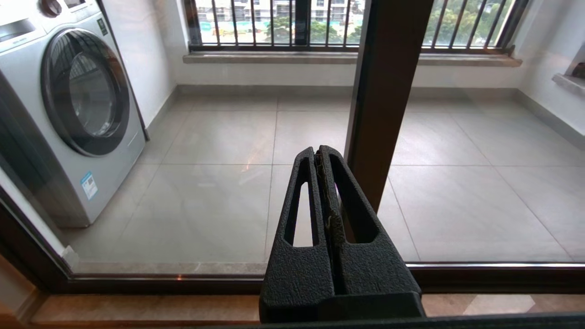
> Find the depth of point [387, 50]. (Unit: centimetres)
47.2 cm
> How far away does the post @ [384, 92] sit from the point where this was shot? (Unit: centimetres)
51.5 cm
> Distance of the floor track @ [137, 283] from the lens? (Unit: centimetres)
101.1 cm
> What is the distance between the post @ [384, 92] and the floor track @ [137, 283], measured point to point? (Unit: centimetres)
101.3 cm
